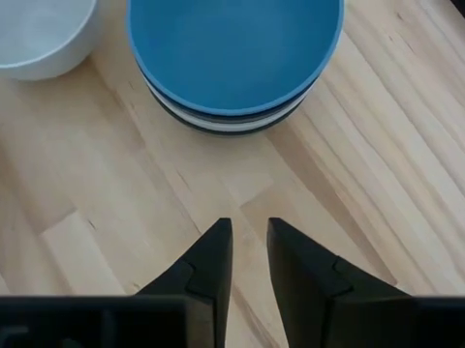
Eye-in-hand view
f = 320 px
(1) How distant is the blue bowl @ 234,48 from the gripper fingertips in inches?
Solution: 7.9 inches
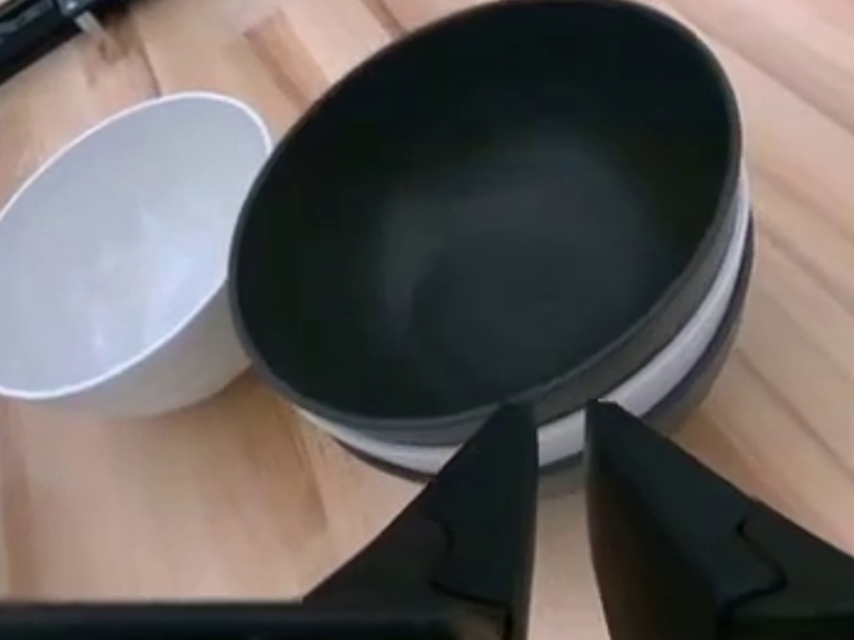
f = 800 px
(2) How distant is the white bowl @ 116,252 from the gripper fingertips in inches?
Solution: 13.0 inches
